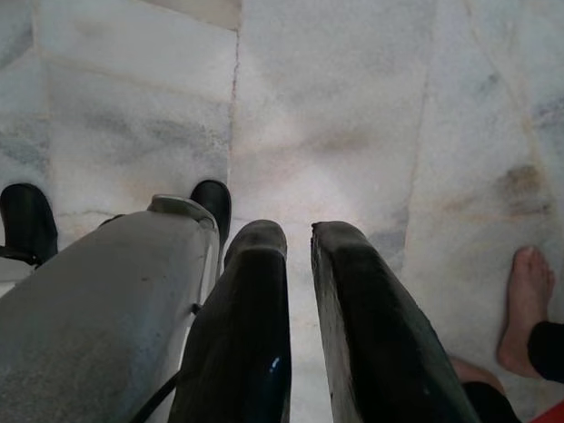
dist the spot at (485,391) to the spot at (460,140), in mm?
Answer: 454
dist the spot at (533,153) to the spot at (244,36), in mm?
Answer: 564
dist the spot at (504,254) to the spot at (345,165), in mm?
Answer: 360
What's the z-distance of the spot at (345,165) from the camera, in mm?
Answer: 640
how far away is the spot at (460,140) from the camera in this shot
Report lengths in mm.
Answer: 656
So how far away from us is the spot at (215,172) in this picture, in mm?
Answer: 619
